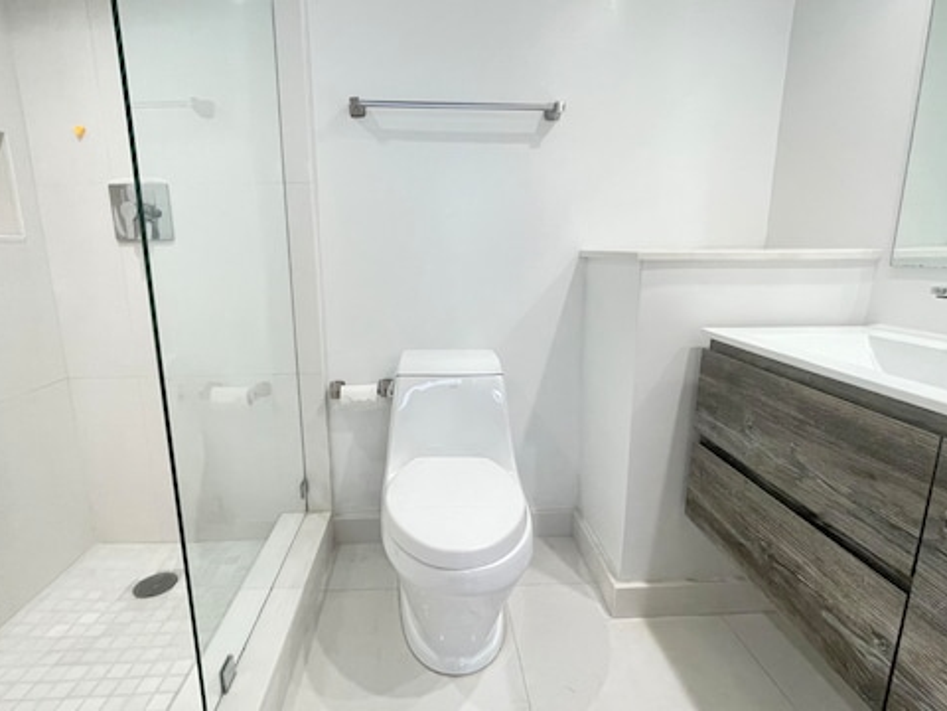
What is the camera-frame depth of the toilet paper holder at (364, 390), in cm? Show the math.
Edge pixels: (327, 392), (393, 388)
Physical span parallel to the image plane ~ 22.8 cm
Span in pixels = sqrt((393 - 327)**2 + (392 - 388)**2) = 66 px
Focal length ~ 490 px
Depth = focal length * physical span / span in pixels = 490 * 22.8 / 66 = 169.3 cm
